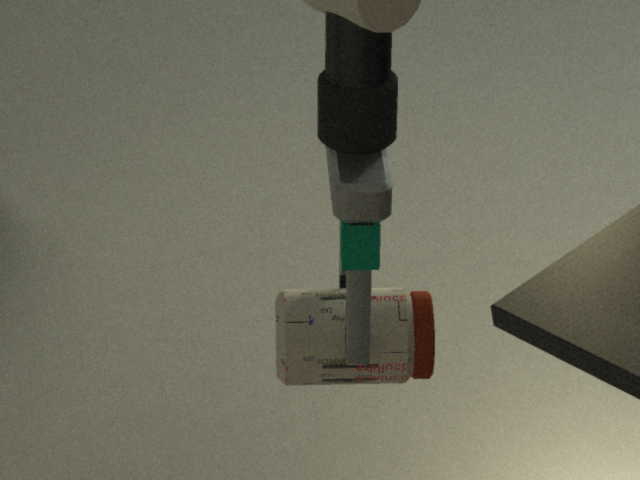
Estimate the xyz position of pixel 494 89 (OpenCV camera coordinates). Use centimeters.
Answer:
(36.2, -31.2, 371.4)

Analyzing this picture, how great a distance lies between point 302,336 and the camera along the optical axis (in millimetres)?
1288

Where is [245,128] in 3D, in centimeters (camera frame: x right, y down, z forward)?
(-15.7, -23.5, 377.6)

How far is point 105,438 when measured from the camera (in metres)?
2.976

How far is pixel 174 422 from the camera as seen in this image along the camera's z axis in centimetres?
297.7

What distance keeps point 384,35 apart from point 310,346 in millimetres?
239

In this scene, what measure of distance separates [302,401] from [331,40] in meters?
1.809

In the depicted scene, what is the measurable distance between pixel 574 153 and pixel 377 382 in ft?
7.200

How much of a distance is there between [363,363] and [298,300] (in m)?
0.068

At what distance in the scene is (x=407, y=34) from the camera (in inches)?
157.38

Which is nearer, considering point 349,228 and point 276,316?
point 349,228

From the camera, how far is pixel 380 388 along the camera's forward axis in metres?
2.949

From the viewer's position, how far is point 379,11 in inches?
45.85

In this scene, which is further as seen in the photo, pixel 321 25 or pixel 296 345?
pixel 321 25

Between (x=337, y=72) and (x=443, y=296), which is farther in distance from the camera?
(x=443, y=296)

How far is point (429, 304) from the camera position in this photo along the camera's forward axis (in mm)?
1304

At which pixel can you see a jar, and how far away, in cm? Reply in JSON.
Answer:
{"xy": [323, 337], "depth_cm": 128.8}

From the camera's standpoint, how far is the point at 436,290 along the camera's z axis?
3151 millimetres
